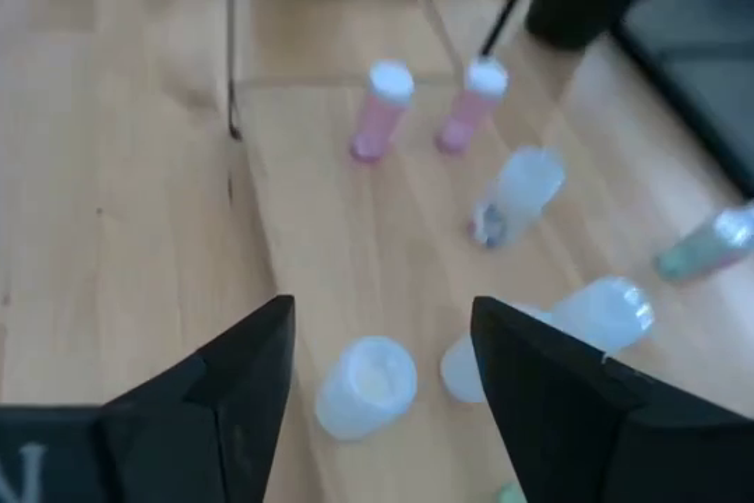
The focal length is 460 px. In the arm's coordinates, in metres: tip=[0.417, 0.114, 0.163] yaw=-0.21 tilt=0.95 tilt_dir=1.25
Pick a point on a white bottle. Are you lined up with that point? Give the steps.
White bottle: pixel (365, 384)
Spot straight below the gripper: (319, 436)
Offset right in the picture ≈ 0.011 m
Offset up in the picture ≈ 0.009 m
Picture right, in the arm's axes = (cos(yaw), sin(yaw)) = (cos(-0.21), sin(-0.21)) = (0.978, -0.208)
Picture up, in the arm's axes = (-sin(yaw), cos(yaw)) = (0.208, 0.978)
Move = offset right × picture right + offset up × picture up = 0.011 × (0.978, -0.208) + 0.009 × (0.208, 0.978) = (0.013, 0.007) m
New position = tip + move = (0.417, 0.114) + (0.013, 0.007) = (0.430, 0.121) m
Length of the move = √(0.013² + 0.007²) = 0.015 m
Lined up (within 0.02 m)? 0.015 < 0.02, so yes
